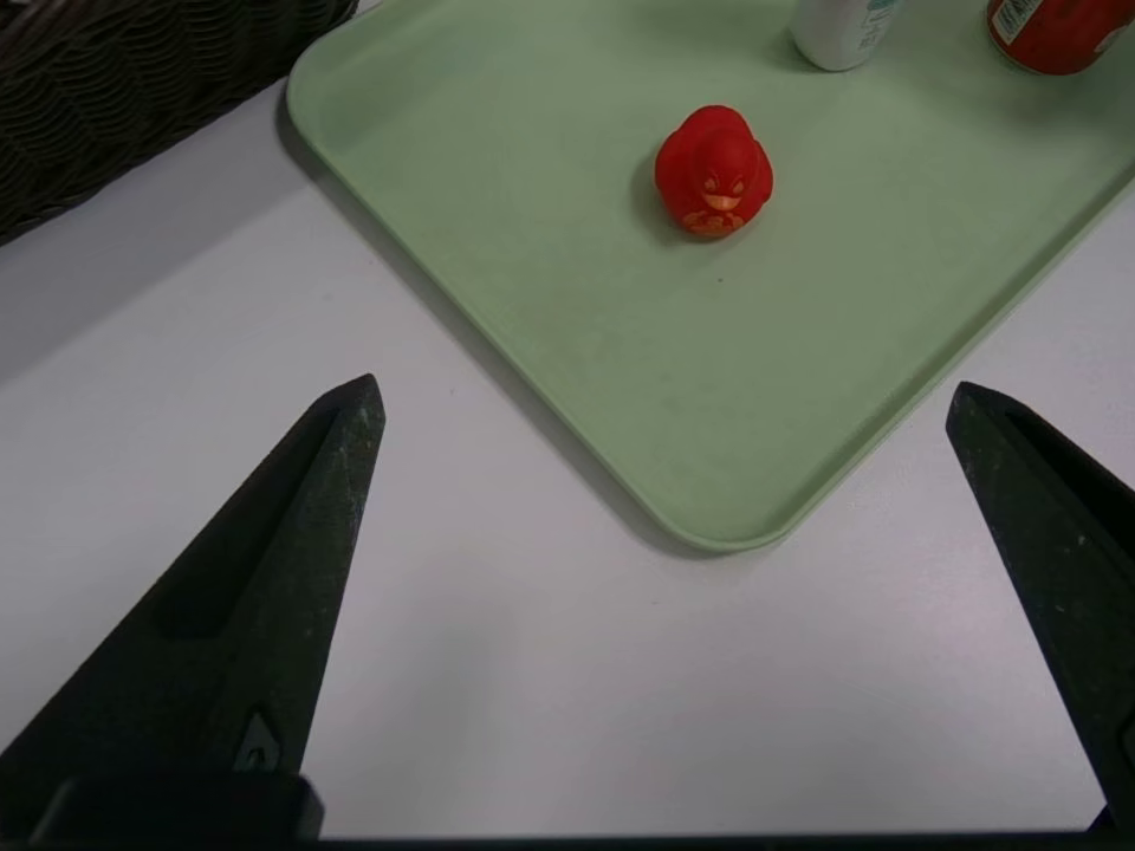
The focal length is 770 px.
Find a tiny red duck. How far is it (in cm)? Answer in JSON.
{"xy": [712, 157], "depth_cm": 27.6}
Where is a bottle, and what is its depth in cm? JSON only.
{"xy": [838, 49], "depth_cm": 32.9}
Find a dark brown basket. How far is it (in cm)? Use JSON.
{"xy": [24, 96], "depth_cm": 22.8}
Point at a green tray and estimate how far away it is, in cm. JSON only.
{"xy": [733, 358], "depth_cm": 29.4}
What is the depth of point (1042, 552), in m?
0.098
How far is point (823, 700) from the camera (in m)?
0.260
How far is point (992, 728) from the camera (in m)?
0.261
